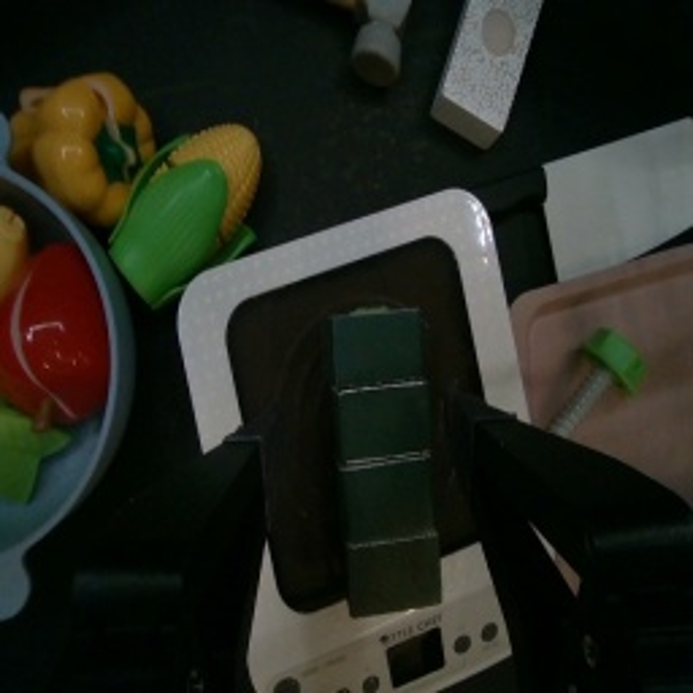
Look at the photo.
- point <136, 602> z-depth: 6.9 centimetres
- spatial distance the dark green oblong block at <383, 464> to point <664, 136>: 23.5 centimetres
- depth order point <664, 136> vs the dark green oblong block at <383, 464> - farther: Point <664, 136>
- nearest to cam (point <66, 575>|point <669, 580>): Point <669, 580>
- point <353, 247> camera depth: 19.2 centimetres
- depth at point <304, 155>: 22.6 centimetres
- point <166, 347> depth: 21.8 centimetres
